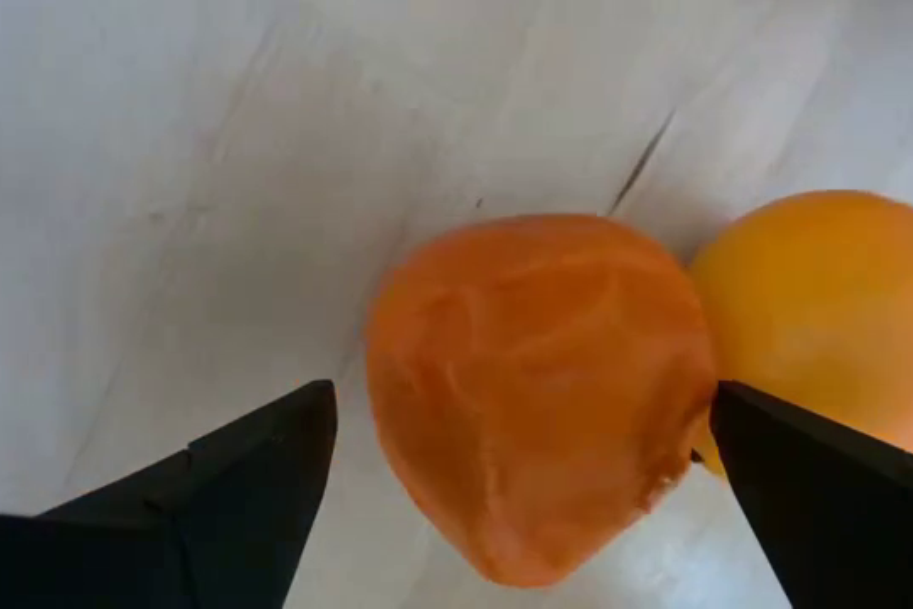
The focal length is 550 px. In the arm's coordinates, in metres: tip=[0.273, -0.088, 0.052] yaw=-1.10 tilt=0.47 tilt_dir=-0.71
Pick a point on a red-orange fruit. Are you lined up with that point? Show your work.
Red-orange fruit: at (538, 389)
Going straight down, the gripper lands at: (516, 405)
Error right in the image ≈ -0.006 m (as if seen from straight overhead; perspective puts the point's pixel right of the landing spot)
Error up in the image ≈ 0.009 m
Image right, in the arm's axes = (cos(yaw), sin(yaw)) = (cos(-1.10), sin(-1.10)) = (0.454, -0.891)
Image up, in the arm's axes = (-sin(yaw), cos(yaw)) = (0.891, 0.454)
Move = error right × image right + error up × image up = -0.006 × (0.454, -0.891) + 0.009 × (0.891, 0.454) = (0.005, 0.009) m
Target = tip + move = (0.273, -0.088) + (0.005, 0.009) = (0.278, -0.079) m
Distance to move = √(0.005² + 0.009²) = 0.010 m
Lined up (within 0.02 m)? 0.010 < 0.02, so yes
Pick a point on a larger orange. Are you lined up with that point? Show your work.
Larger orange: at (851, 337)
Going straight down, the gripper lands at: (516, 405)
Error right in the image ≈ 0.077 m
Error up in the image ≈ 0.010 m
Image right, in the arm's axes = (cos(yaw), sin(yaw)) = (cos(-1.10), sin(-1.10)) = (0.454, -0.891)
Image up, in the arm's axes = (-sin(yaw), cos(yaw)) = (0.891, 0.454)
Move = error right × image right + error up × image up = 0.077 × (0.454, -0.891) + 0.010 × (0.891, 0.454) = (0.044, -0.064) m
Target = tip + move = (0.273, -0.088) + (0.044, -0.064) = (0.317, -0.152) m
Distance to move = √(0.044² + (-0.064)²) = 0.078 m
Lined up (within 0.02 m)? 0.078 ≥ 0.02, so no
